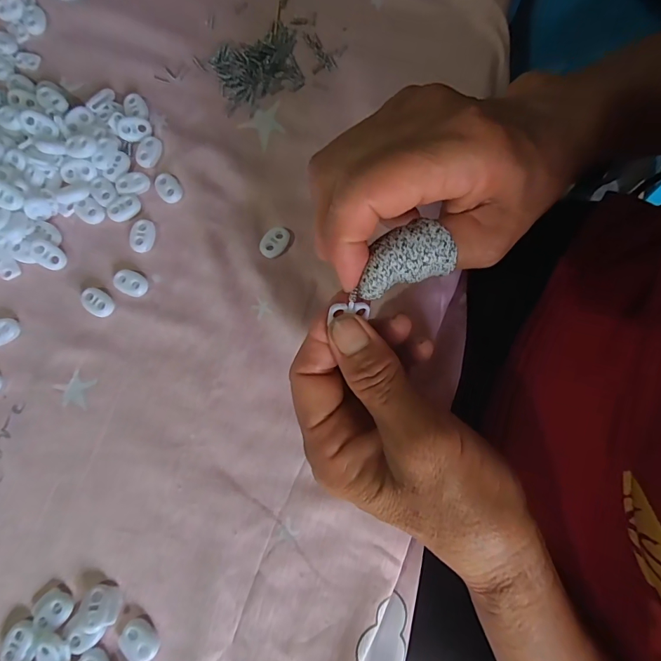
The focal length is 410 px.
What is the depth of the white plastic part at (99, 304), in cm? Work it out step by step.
Endpoints: (81, 302), (114, 302)
Actual size ≈ 2.1 cm
Apparent size = 114 - 81 = 33 px
Depth = focal length * actual size / apparent size = 410 * 2.1 / 33 = 26.1 cm
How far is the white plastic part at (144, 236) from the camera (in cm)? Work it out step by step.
Endpoints: (142, 219), (142, 253)
Actual size ≈ 2.3 cm
Apparent size = 253 - 219 = 34 px
Depth = focal length * actual size / apparent size = 410 * 2.3 / 34 = 27.7 cm
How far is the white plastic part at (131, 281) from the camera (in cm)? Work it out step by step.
Endpoints: (112, 283), (148, 283)
Actual size ≈ 2.4 cm
Apparent size = 148 - 112 = 36 px
Depth = focal length * actual size / apparent size = 410 * 2.4 / 36 = 27.3 cm
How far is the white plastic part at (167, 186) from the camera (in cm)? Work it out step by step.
Endpoints: (169, 173), (169, 203)
Actual size ≈ 2.1 cm
Apparent size = 203 - 173 = 30 px
Depth = focal length * actual size / apparent size = 410 * 2.1 / 30 = 28.7 cm
